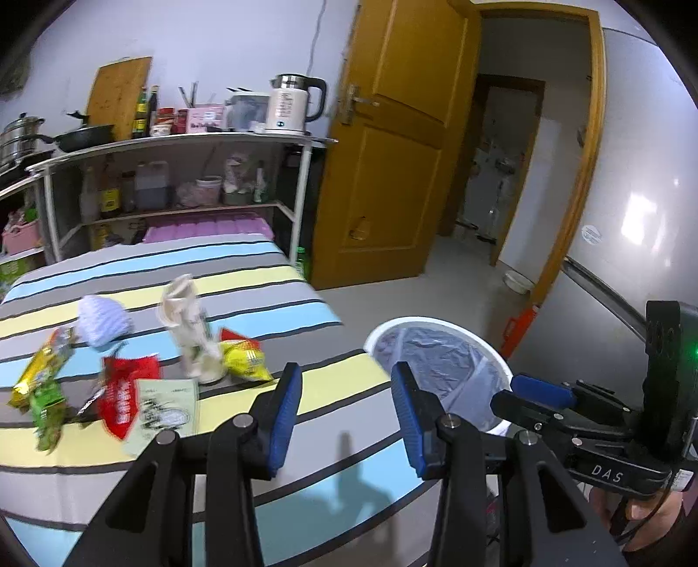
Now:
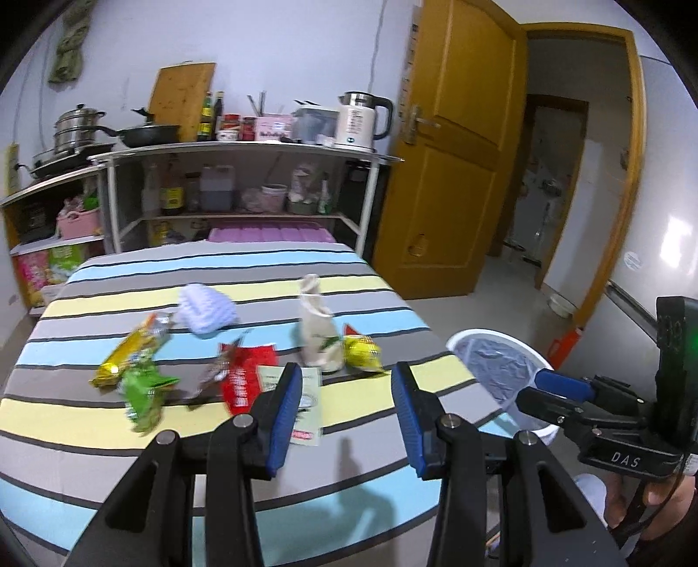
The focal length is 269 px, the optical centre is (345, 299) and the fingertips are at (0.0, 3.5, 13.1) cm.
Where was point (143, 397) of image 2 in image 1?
[39, 417]
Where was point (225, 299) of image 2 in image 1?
[117, 308]
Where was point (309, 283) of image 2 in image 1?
[178, 286]
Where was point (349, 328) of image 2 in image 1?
[228, 332]
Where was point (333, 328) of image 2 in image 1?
[192, 337]
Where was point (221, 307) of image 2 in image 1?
[110, 317]
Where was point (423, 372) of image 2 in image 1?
[325, 376]
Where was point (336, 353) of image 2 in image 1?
[208, 362]
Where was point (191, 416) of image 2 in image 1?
[82, 434]
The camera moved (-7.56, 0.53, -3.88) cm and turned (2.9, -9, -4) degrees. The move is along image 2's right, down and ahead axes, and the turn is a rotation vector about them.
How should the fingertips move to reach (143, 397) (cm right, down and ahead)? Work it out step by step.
In image 1: (39, 417)
Lens distortion: too large to triangulate
Depth by eye ≈ 15.6 cm
Right of the camera ≈ -15.7 cm
Down from the camera ≈ 7.6 cm
Offset = (right, down, depth) - fingertips = (-15.7, 7.6, 15.6) - (0.0, 3.5, 13.1) = (-15.7, 4.1, 2.5) cm
Between the fingers? no
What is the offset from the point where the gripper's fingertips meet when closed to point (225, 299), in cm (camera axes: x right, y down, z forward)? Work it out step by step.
In image 1: (117, 308)
Lens distortion: too large to triangulate
Depth by eye ≈ 28.8 cm
Right of the camera ≈ -13.7 cm
Down from the camera ≈ 0.0 cm
Offset = (right, down, depth) - fingertips = (-13.7, 0.0, 28.8) - (0.0, 3.5, 13.1) = (-13.7, -3.5, 15.7) cm
Between the fingers? no
